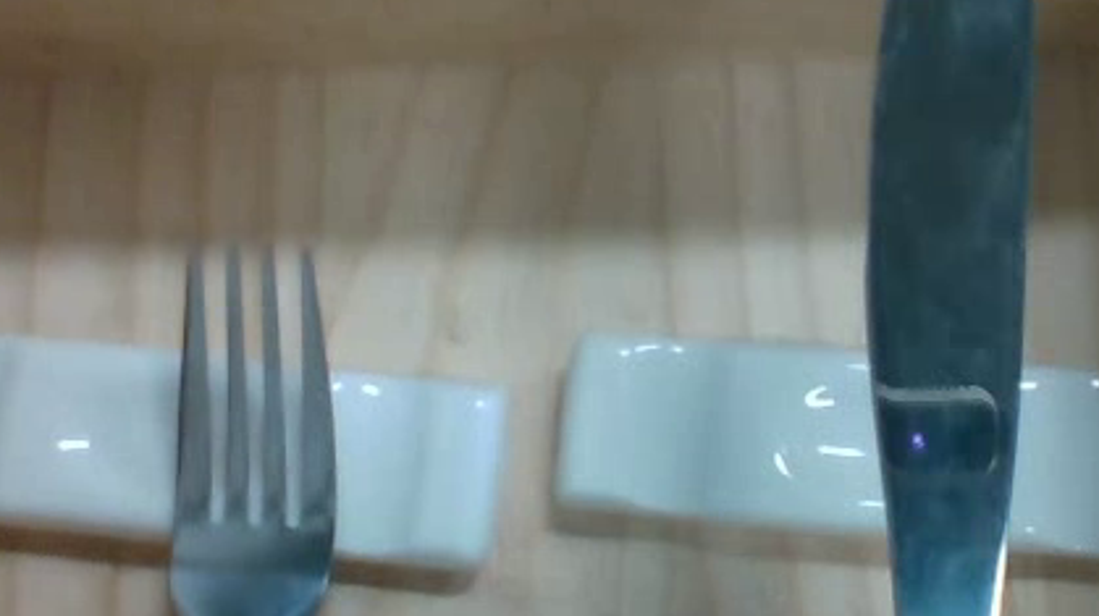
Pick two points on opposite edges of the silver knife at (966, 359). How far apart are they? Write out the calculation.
Real size ≈ 1.6 cm
Endpoints: (871, 356), (1018, 362)
Size in pixels = √((1018 − 871)² + (362 − 356)²) = 147 px
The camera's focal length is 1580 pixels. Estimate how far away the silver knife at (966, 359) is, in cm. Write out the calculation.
Depth = focal length × real size ÷ size in pixels = 1580 × 1.6 ÷ 147 = 17.2 cm
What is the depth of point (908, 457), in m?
0.178
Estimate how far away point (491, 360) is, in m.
0.297
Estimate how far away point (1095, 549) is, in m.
0.283
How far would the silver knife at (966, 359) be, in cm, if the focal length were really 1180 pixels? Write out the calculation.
Depth = focal length × real size ÷ size in pixels = 1180 × 1.6 ÷ 147 = 12.8 cm
